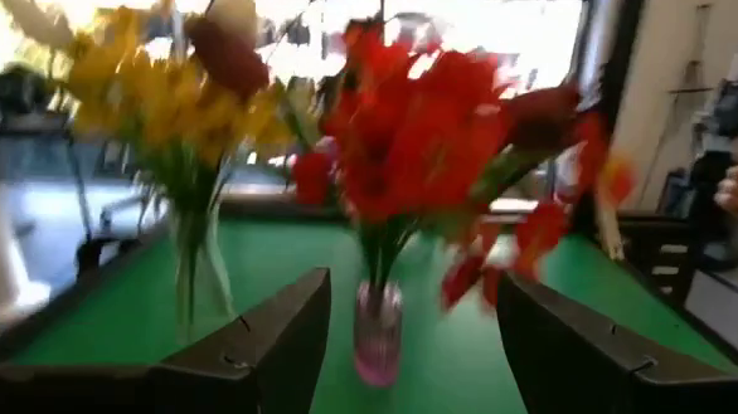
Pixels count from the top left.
true distance the spot at (387,329) to the spot at (564,101)	248mm
true distance the spot at (72,195) to the spot at (229,81)	3902mm
true distance the spot at (509,132) to the spot at (581,242)	624mm
measured depth of the spot at (387,329)	362mm
the spot at (581,242) observed depth	720mm
the spot at (72,195) camera depth	3361mm
depth to the spot at (509,132)	192mm
the spot at (564,101) camera range	186mm
